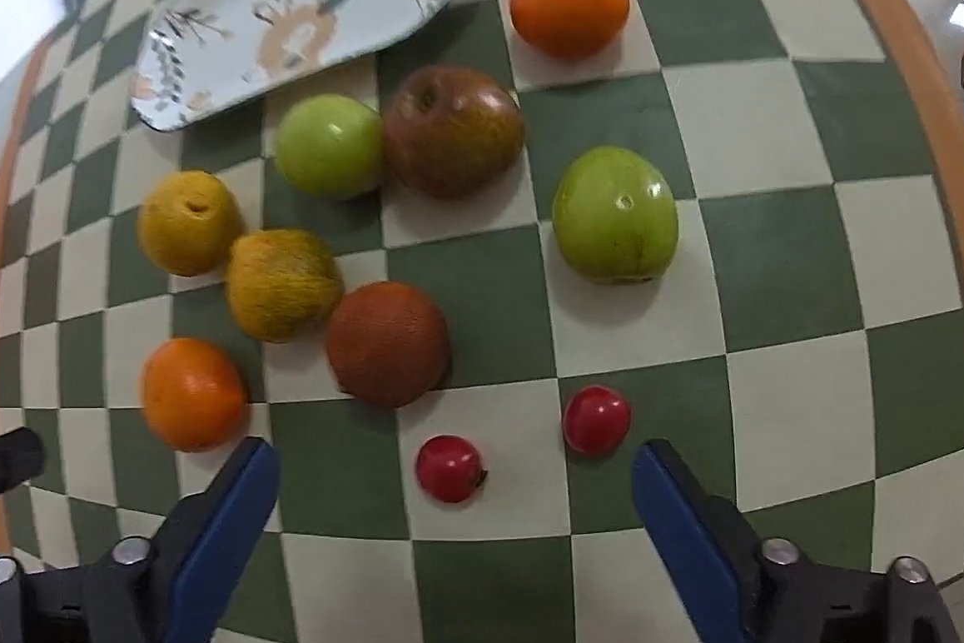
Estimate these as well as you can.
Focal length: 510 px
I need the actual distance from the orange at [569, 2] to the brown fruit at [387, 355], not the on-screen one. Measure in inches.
7.1 inches.
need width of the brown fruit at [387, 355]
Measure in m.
0.051 meters.
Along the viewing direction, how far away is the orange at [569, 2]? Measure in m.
0.204 meters.
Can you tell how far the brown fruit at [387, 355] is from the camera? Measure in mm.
203 millimeters.
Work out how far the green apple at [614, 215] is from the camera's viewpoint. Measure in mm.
185 millimeters.
